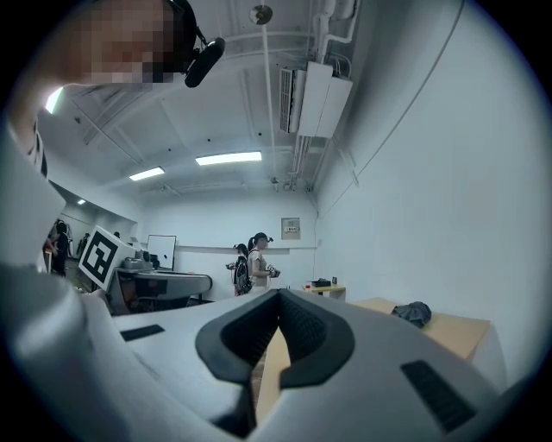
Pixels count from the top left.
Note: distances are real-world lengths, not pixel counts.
Straight-line distance, point (177, 224) to point (280, 131): 3.65 m.
For point (302, 187) versus point (280, 131), closer to the camera is point (280, 131).
As far as I can tell, point (315, 168) is 2.86 m from the camera.
Looking through the camera, point (177, 224) is about 3.26 m away.
The distance from the camera to point (263, 189) is 3.47 m.
Point (332, 134) and point (302, 187) sit about 1.86 m from each other.
In camera coordinates, point (368, 170) has a depth of 1.24 m.
